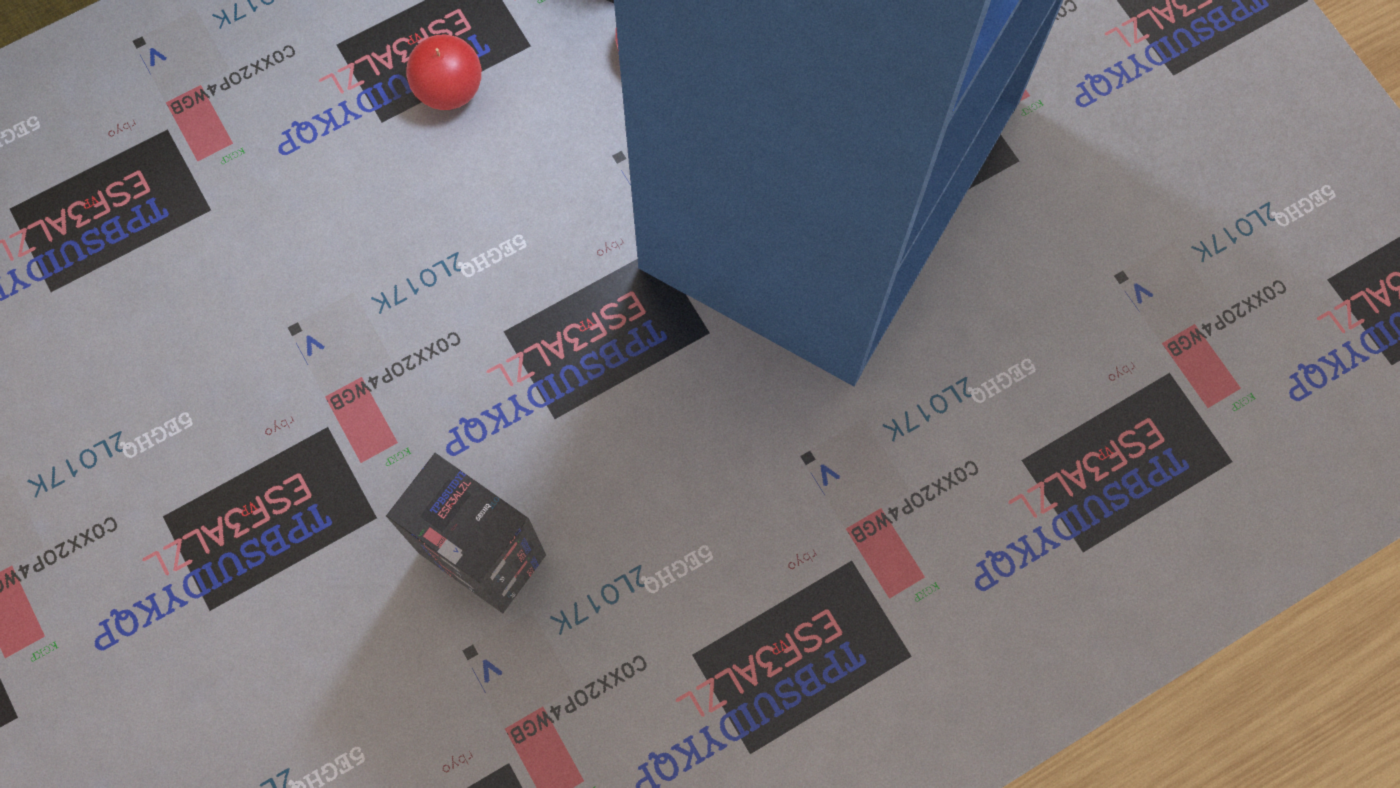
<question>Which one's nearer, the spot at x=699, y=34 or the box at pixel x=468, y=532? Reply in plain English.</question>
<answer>Between the spot at x=699, y=34 and the box at pixel x=468, y=532, the lens is nearest to the spot at x=699, y=34.</answer>
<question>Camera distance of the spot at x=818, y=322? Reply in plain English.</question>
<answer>The spot at x=818, y=322 is at a depth of 1.3 m.</answer>
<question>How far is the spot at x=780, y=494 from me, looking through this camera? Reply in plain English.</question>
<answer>Seen from the camera, the spot at x=780, y=494 lies at a depth of 1.3 m.</answer>
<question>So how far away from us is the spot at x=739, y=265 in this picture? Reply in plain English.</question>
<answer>The spot at x=739, y=265 appears at a camera distance of 1.3 m.</answer>
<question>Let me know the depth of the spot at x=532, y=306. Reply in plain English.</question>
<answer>The distance from the camera to the spot at x=532, y=306 is 1.4 m.</answer>
